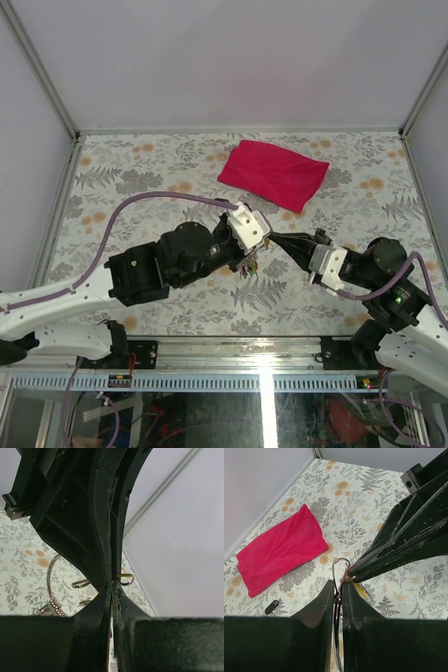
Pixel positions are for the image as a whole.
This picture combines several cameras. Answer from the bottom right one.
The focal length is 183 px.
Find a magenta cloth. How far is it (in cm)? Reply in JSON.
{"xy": [280, 547], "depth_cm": 59.9}
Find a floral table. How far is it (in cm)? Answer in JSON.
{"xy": [379, 498], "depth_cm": 61.5}
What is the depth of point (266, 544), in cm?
61.6
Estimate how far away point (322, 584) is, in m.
0.519
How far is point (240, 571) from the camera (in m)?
0.582
